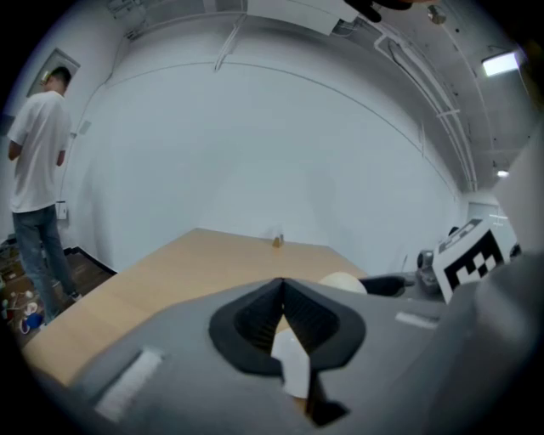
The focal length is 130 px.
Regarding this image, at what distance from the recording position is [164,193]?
0.67 m

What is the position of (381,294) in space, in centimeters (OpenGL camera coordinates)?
(16.3, -12.0, -14.6)

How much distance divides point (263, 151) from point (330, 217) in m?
0.64

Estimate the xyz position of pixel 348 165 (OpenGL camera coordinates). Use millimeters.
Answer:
(555, 388, -851)

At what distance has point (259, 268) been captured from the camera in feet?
1.53

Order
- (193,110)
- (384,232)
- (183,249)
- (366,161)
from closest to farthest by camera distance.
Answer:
(183,249) < (193,110) < (366,161) < (384,232)

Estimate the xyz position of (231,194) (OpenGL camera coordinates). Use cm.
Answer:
(-26.3, 13.7, -74.7)

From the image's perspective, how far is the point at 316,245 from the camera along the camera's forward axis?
890 millimetres

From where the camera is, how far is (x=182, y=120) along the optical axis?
613mm

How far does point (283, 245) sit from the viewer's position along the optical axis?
0.77 metres

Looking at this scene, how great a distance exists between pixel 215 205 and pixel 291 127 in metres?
0.70

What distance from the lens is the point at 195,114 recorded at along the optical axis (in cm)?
62.2

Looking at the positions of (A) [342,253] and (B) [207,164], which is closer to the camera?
(B) [207,164]

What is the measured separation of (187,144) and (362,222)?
1.40 meters

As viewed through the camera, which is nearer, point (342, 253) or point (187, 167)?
point (187, 167)

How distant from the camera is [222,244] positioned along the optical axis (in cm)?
59.4

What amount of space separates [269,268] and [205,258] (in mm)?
248

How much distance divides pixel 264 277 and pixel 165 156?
0.92 meters

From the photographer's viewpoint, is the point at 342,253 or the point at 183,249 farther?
the point at 342,253

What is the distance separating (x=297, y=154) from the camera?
777 mm

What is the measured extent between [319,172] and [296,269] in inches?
25.26

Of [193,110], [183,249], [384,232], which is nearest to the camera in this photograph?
[183,249]

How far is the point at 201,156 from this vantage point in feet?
2.23
